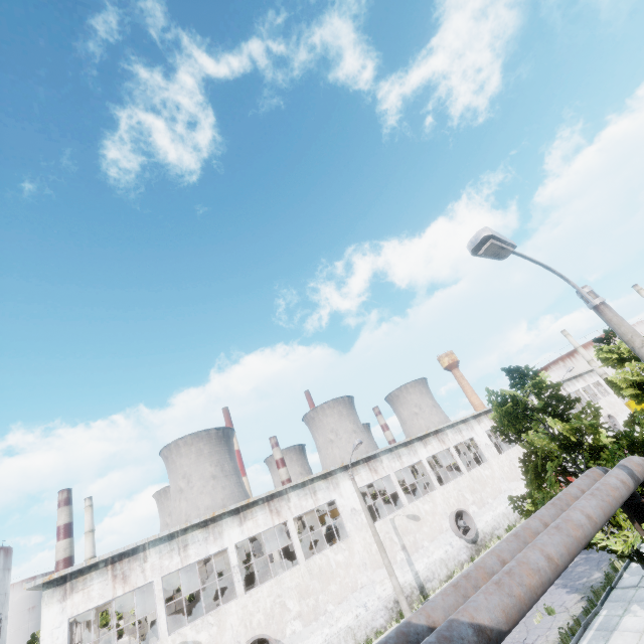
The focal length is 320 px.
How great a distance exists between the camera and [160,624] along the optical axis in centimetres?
1675

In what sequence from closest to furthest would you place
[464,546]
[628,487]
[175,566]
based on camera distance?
[628,487] → [175,566] → [464,546]

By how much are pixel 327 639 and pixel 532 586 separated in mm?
20177

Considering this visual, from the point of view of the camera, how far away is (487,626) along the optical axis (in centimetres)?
469

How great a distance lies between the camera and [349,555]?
73.2ft

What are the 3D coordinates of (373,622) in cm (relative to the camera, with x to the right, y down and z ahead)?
(330, 1915, 2053)

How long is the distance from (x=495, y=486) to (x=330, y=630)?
2027 centimetres

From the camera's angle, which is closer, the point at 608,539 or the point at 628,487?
the point at 628,487

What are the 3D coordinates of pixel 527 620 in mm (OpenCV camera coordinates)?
(9441, 13689, 14773)

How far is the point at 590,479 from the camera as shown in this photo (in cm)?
925

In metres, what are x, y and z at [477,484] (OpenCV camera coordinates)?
(14.70, 15.36, 30.44)

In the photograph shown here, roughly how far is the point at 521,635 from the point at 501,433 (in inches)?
369

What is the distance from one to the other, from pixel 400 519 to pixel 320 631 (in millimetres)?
9281

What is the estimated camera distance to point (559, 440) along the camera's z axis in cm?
1130

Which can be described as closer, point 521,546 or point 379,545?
point 521,546

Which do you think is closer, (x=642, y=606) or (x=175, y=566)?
(x=642, y=606)

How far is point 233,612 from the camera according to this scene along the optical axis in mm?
18172

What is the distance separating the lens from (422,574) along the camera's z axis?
77.1ft

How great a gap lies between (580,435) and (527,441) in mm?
1742

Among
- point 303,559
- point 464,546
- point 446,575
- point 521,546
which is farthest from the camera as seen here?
point 464,546

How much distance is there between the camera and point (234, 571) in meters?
19.3

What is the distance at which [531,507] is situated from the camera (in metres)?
12.8

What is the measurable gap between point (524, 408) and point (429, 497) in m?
18.7
